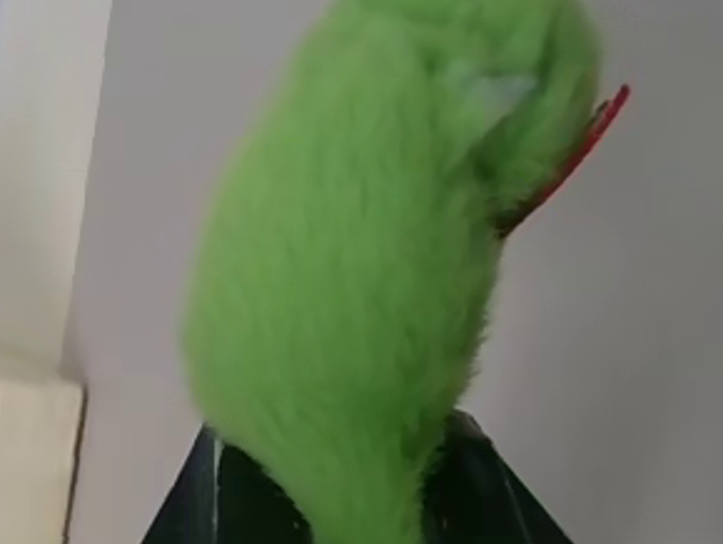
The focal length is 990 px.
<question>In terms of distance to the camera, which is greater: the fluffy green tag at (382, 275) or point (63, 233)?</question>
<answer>Point (63, 233).</answer>
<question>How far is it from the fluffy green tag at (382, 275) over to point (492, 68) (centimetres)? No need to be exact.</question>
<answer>2 cm.</answer>
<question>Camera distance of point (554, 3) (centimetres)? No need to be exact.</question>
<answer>8 cm.</answer>
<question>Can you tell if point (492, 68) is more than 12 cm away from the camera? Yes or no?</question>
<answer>No.</answer>
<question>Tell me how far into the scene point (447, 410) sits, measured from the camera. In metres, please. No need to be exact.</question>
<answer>0.07 m.</answer>
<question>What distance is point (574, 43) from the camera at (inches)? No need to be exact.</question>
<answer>3 in.</answer>
